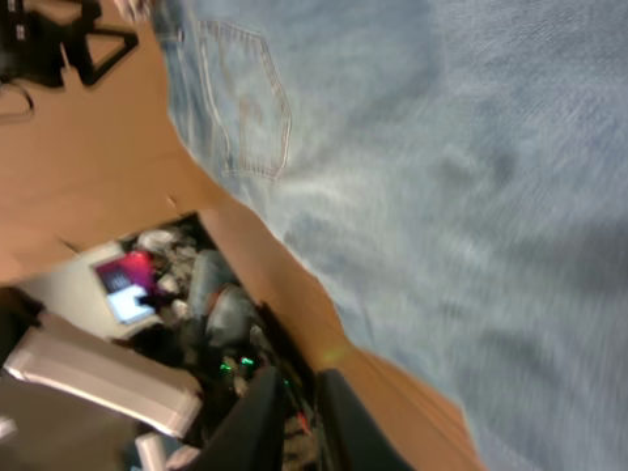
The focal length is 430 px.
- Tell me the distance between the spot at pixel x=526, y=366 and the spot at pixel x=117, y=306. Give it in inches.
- Best guess: 136 in.
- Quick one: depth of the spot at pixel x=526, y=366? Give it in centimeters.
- 19 cm.
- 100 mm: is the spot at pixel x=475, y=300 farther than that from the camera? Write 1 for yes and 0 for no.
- 1
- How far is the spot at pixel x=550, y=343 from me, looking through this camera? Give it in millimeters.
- Around 171 mm.
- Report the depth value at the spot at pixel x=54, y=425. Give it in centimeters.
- 279 cm.
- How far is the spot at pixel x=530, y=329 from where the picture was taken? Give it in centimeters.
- The camera is 18 cm from the spot at pixel x=530, y=329.
